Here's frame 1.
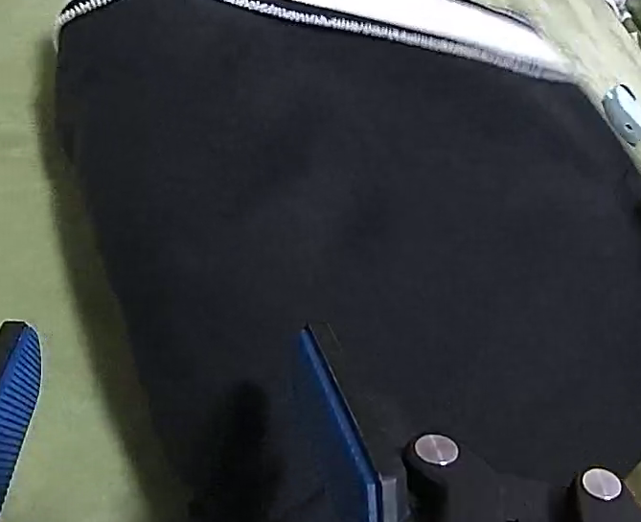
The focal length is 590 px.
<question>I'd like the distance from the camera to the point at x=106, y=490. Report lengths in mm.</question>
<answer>169</answer>
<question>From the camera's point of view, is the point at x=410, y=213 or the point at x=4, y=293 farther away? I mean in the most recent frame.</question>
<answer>point at x=410, y=213</answer>
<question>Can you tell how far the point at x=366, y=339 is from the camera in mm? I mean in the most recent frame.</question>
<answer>188</answer>
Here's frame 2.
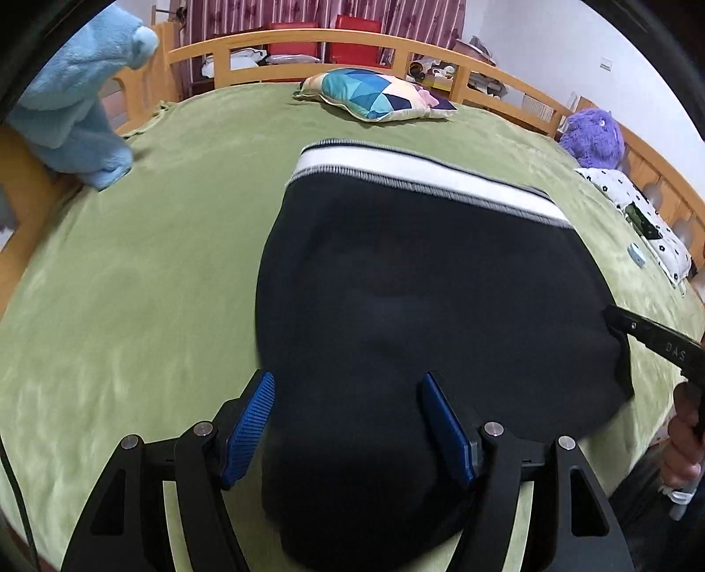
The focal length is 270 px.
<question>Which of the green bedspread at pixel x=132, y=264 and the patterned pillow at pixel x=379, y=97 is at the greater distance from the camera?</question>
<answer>patterned pillow</answer>
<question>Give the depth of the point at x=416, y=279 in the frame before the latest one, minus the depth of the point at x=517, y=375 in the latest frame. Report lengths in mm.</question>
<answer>74</answer>
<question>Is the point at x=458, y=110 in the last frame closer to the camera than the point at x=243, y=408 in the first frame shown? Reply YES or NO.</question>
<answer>NO</answer>
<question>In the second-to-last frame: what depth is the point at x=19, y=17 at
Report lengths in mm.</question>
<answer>227</answer>
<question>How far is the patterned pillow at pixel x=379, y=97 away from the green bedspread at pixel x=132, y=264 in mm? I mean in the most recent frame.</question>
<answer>551</answer>
